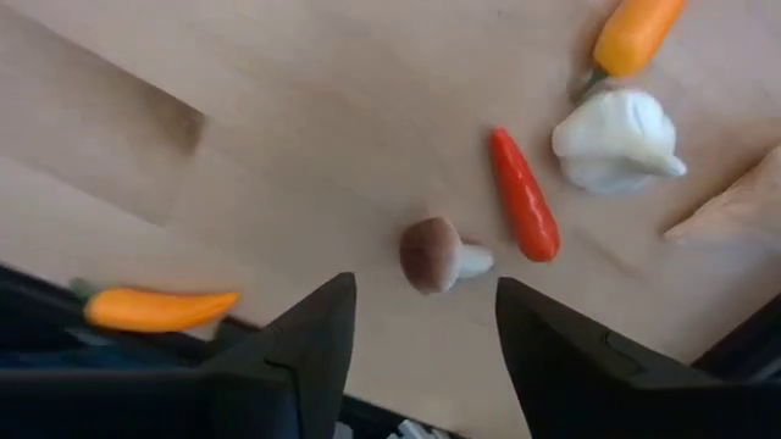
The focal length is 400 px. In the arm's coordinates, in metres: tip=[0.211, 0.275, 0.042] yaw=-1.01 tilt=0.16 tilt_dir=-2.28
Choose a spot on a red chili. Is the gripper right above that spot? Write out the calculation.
Red chili: pixel (522, 194)
Going straight down, the gripper lands at: (419, 230)
Offset right in the image ≈ 0.037 m
Offset up in the image ≈ 0.010 m
Image right, in the arm's axes = (cos(yaw), sin(yaw)) = (cos(-1.01), sin(-1.01)) = (0.532, -0.847)
Image up, in the arm's axes = (-sin(yaw), cos(yaw)) = (0.847, 0.532)
Move = offset right · image right + offset up · image up = 0.037 · (0.532, -0.847) + 0.010 · (0.847, 0.532) = (0.028, -0.026) m
New position = tip + move = (0.211, 0.275) + (0.028, -0.026) = (0.239, 0.249) m
Length of the move = √(0.028² + (-0.026)²) = 0.038 m
Lined up (within 0.02 m)? 0.038 ≥ 0.02, so no
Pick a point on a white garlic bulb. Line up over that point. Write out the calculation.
White garlic bulb: pixel (616, 139)
Going straight down, the gripper lands at: (419, 230)
Offset right in the image ≈ 0.060 m
Offset up in the image ≈ 0.032 m
Image right, in the arm's axes = (cos(yaw), sin(yaw)) = (cos(-1.01), sin(-1.01)) = (0.532, -0.847)
Image up, in the arm's axes = (-sin(yaw), cos(yaw)) = (0.847, 0.532)
Move = offset right · image right + offset up · image up = 0.060 · (0.532, -0.847) + 0.032 · (0.847, 0.532) = (0.059, -0.034) m
New position = tip + move = (0.211, 0.275) + (0.059, -0.034) = (0.270, 0.241) m
Length of the move = √(0.059² + (-0.034)²) = 0.068 m
Lined up to begin with (within 0.02 m)? 0.068 ≥ 0.02, so no
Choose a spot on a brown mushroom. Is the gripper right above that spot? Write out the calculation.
Brown mushroom: pixel (430, 255)
Going straight down, the gripper lands at: (419, 230)
Offset right in the image ≈ 0.003 m
Offset up in the image ≈ -0.006 m
Image right, in the arm's axes = (cos(yaw), sin(yaw)) = (cos(-1.01), sin(-1.01)) = (0.532, -0.847)
Image up, in the arm's axes = (-sin(yaw), cos(yaw)) = (0.847, 0.532)
Move = offset right · image right + offset up · image up = 0.003 · (0.532, -0.847) + (-0.006) · (0.847, 0.532) = (-0.003, -0.006) m
New position = tip + move = (0.211, 0.275) + (-0.003, -0.006) = (0.208, 0.269) m
Length of the move = √((-0.003)² + (-0.006)²) = 0.007 m
Lined up (within 0.02 m)? 0.007 < 0.02, so yes
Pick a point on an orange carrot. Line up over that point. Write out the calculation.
Orange carrot: pixel (635, 29)
Going straight down, the gripper lands at: (419, 230)
Offset right in the image ≈ 0.063 m
Offset up in the image ≈ 0.062 m
Image right, in the arm's axes = (cos(yaw), sin(yaw)) = (cos(-1.01), sin(-1.01)) = (0.532, -0.847)
Image up, in the arm's axes = (-sin(yaw), cos(yaw)) = (0.847, 0.532)
Move = offset right · image right + offset up · image up = 0.063 · (0.532, -0.847) + 0.062 · (0.847, 0.532) = (0.086, -0.020) m
New position = tip + move = (0.211, 0.275) + (0.086, -0.020) = (0.297, 0.255) m
Length of the move = √(0.086² + (-0.020)²) = 0.088 m
Lined up to begin with (within 0.02 m)? 0.088 ≥ 0.02, so no
